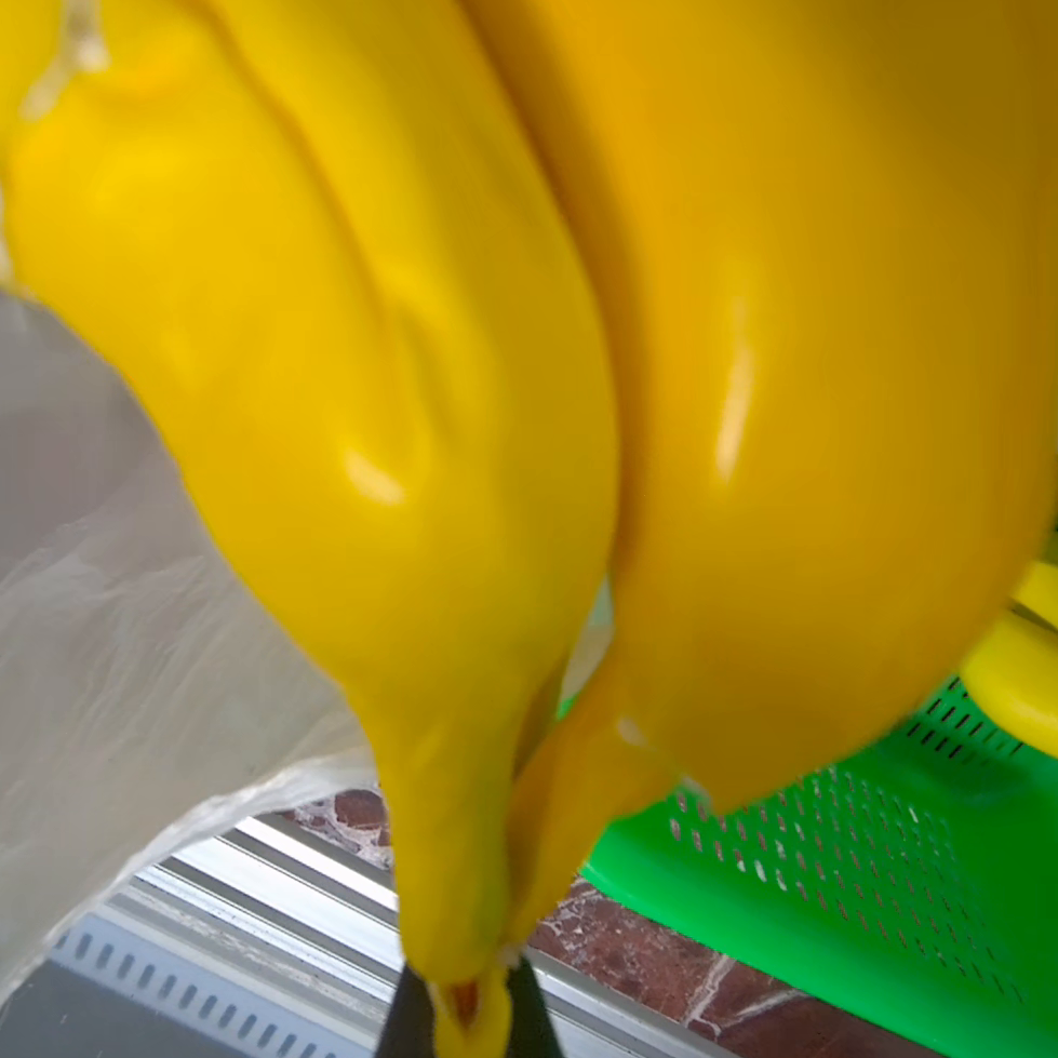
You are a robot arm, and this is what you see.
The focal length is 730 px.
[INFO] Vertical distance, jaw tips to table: 0.189m
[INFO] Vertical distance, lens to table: 0.261m
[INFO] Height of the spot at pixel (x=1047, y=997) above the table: 0.082m
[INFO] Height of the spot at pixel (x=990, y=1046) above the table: 0.099m
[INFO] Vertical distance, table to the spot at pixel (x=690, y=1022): 0.000m
